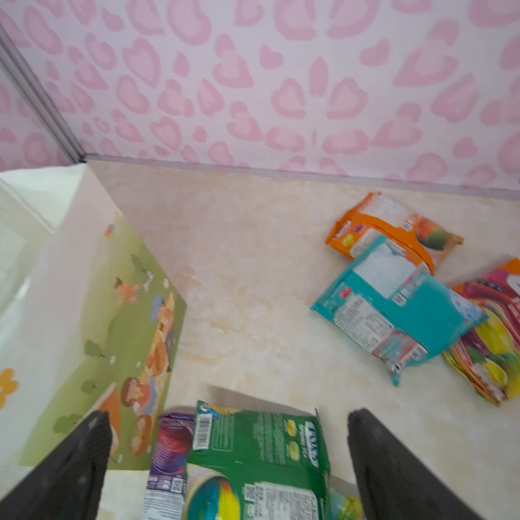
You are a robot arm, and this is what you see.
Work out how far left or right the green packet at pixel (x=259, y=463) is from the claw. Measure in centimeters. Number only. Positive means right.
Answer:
3.6
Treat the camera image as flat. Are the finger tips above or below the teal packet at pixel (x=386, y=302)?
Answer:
below
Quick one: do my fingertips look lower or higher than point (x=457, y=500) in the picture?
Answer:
higher
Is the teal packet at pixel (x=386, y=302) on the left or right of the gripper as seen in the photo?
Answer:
right
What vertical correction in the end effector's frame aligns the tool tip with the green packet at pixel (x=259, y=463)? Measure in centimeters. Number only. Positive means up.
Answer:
-21.8
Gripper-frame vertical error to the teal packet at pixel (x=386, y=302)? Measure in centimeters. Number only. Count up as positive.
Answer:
-12.1
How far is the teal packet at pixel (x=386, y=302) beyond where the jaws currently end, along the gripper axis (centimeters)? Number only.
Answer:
24.4
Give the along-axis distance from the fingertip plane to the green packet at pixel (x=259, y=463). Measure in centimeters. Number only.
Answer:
11.7
